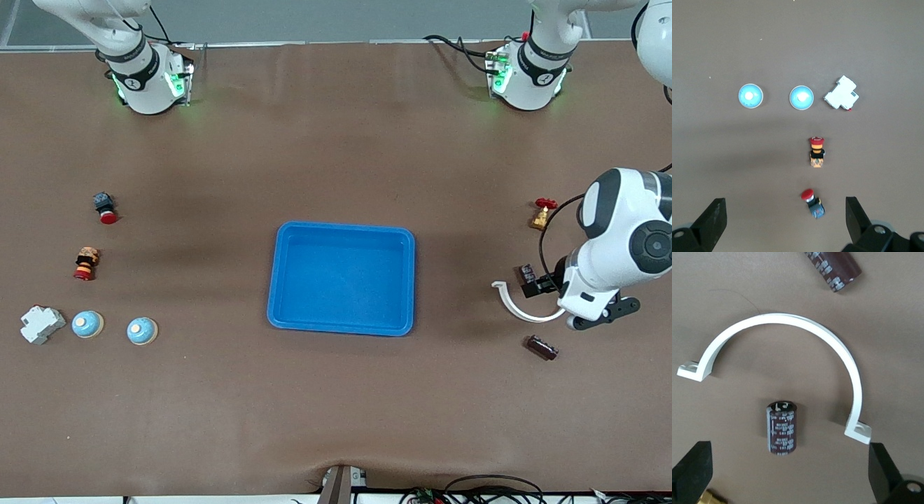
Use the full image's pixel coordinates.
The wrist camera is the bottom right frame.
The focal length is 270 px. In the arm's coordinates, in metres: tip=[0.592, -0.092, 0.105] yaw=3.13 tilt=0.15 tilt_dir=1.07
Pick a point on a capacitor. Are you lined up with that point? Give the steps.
Capacitor: at (781, 425)
Where the gripper would land: (805, 391)
Gap right in the image ≈ -0.022 m
Gap up in the image ≈ -0.024 m
Image right, in the arm's axes = (cos(yaw), sin(yaw)) = (cos(3.13), sin(3.13)) = (-1.000, 0.012)
Image up, in the arm's axes = (-sin(yaw), cos(yaw)) = (-0.012, -1.000)
Move = gap right · image right + gap up · image up = -0.022 · (-1.000, 0.012) + (-0.024) · (-0.012, -1.000) = (0.022, 0.024) m
New position = tip + move = (0.592, -0.092) + (0.022, 0.024) = (0.614, -0.068) m
Length of the move = √(0.022² + 0.024²) = 0.033 m
Lined up (within 0.02 m)? 0.033 ≥ 0.02, so no
